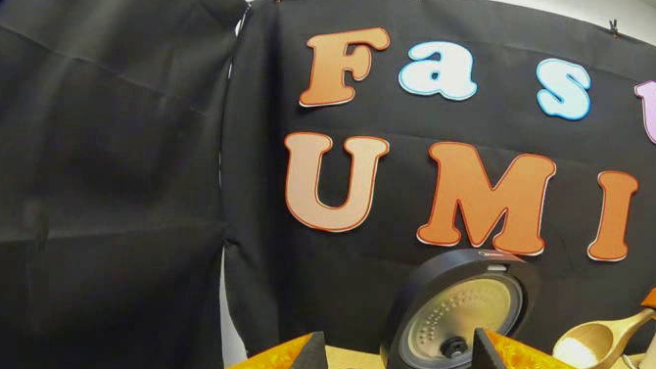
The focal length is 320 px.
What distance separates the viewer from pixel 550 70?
72.5cm

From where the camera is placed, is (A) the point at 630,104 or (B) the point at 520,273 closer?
(B) the point at 520,273

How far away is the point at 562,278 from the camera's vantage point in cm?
65.1

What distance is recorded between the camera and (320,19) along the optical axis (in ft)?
3.27

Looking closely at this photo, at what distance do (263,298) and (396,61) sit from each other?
3.252 ft

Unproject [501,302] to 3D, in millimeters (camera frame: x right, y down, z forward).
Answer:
(252, 201, 381)

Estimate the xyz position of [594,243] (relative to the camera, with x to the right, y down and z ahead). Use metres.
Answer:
(0.734, 0.179, 0.623)

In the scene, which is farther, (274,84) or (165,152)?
(274,84)

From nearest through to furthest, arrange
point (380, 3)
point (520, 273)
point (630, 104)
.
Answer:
point (520, 273), point (630, 104), point (380, 3)

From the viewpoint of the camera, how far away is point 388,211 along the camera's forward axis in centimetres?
84.3

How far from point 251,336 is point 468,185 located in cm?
92.9

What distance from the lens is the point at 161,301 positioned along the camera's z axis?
0.73 metres

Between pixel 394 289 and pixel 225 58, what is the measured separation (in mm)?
1044

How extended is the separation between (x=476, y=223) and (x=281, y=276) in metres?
0.66

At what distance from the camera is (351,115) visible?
914mm

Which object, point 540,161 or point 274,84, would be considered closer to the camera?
point 540,161

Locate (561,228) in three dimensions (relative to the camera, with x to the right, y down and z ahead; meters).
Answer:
(0.628, 0.130, 0.670)

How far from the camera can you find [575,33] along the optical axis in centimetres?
70.6

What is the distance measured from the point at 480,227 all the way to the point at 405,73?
0.56 meters

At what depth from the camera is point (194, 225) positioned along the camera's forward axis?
888 millimetres

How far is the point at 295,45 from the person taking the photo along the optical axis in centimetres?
100.4

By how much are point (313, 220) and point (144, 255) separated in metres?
0.50

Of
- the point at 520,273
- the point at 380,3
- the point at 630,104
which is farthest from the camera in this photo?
the point at 380,3
